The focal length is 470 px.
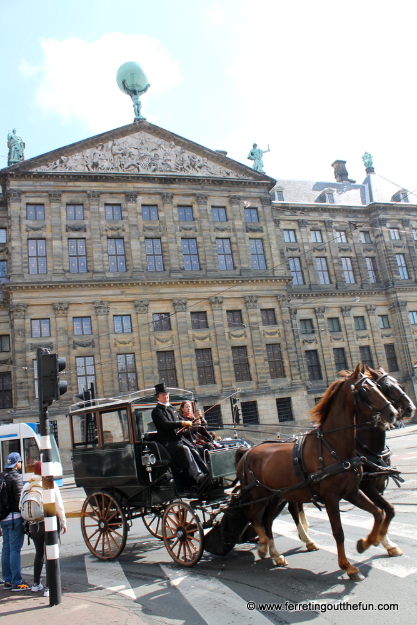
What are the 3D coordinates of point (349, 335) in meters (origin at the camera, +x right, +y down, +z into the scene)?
(12.30, 2.05, 40.91)

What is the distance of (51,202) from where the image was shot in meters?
33.0

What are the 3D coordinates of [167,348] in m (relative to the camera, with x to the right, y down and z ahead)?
(-2.85, 2.52, 32.75)

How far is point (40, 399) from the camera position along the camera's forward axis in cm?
676

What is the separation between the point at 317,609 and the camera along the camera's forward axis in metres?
5.16

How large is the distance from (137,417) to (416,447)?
1600cm

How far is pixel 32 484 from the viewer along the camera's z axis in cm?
749

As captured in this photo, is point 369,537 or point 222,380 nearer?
point 369,537

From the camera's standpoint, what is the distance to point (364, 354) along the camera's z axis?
1633 inches

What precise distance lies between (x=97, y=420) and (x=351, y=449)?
4.95 meters

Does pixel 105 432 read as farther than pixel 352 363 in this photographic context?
No

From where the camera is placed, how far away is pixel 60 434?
95.5ft

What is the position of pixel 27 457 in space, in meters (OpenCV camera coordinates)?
(-7.86, 6.30, 20.27)

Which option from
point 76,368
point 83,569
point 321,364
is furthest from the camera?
point 321,364

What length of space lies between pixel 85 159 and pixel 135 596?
3266 cm

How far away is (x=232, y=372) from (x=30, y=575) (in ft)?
83.5

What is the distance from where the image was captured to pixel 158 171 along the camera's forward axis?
3572cm

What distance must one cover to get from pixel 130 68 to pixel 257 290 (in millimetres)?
19790

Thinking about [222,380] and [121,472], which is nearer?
[121,472]

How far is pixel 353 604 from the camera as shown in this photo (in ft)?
16.9

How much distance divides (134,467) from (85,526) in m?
1.96

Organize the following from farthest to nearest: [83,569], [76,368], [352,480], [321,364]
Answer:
[321,364] → [76,368] → [83,569] → [352,480]

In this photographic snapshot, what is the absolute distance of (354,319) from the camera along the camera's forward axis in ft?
138
